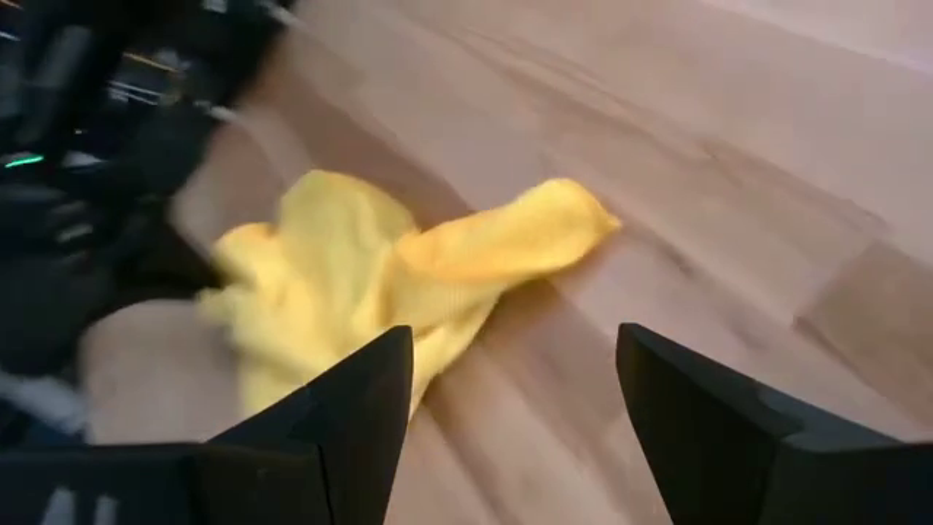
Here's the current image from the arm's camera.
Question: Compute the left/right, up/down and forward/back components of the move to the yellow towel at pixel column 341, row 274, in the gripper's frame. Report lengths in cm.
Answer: 8.9 cm left / 4.8 cm down / 16.4 cm forward

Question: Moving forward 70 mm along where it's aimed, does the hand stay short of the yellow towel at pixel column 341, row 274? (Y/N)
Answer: Y

